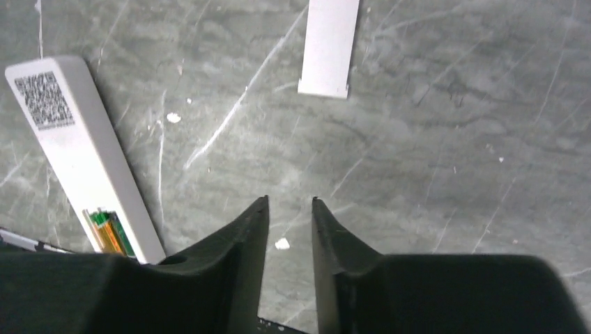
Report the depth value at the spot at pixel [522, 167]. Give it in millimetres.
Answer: Roughly 166 millimetres.
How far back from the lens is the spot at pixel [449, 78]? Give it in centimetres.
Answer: About 15.4 centimetres.
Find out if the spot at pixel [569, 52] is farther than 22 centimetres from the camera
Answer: no
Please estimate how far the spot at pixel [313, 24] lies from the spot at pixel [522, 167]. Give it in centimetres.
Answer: 13.8 centimetres or so.
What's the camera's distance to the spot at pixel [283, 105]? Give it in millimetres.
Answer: The spot at pixel [283, 105] sits about 170 millimetres away.
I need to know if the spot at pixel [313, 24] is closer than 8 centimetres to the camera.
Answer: no
